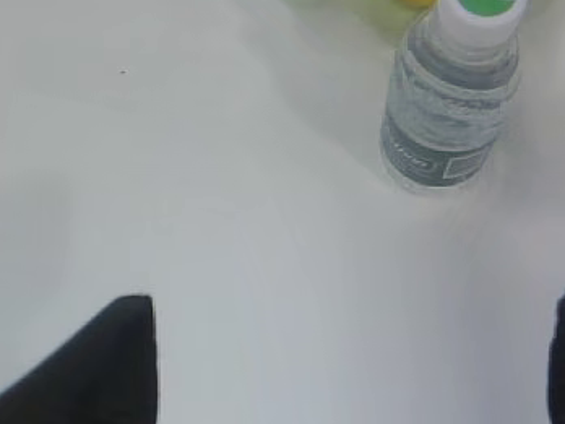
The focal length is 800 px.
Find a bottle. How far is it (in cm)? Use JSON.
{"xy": [455, 73], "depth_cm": 32.1}
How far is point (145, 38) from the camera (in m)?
0.486
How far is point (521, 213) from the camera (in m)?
0.445
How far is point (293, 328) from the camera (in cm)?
42.2
